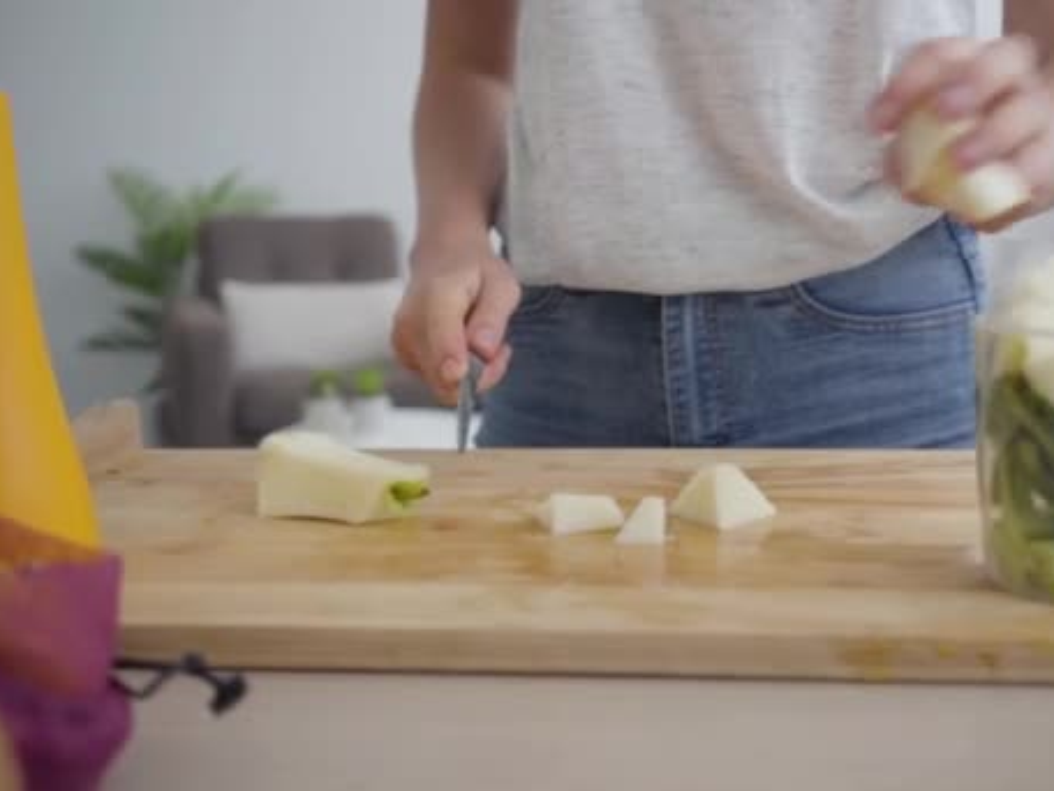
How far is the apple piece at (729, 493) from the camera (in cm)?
85.7
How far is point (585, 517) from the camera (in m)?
0.848
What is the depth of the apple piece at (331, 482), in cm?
87.8
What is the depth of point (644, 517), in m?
0.828
